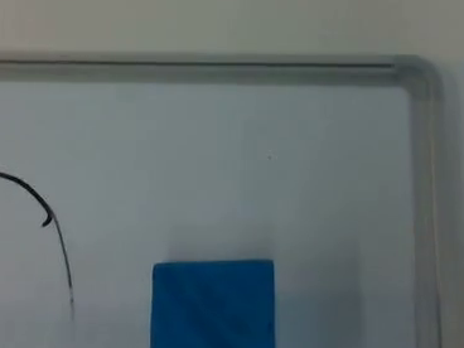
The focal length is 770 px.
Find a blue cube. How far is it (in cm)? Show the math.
Pixel: (213, 328)
Edges: (150, 332), (275, 332)
Size in the image = 275 - 150 = 125 px
Real size: about 4.9 cm
Distance = focal length * real size / size in the image = 770 * 4.9 / 125 = 30.2 cm
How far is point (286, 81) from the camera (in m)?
0.398
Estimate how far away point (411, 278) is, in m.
0.356
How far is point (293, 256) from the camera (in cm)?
36.3
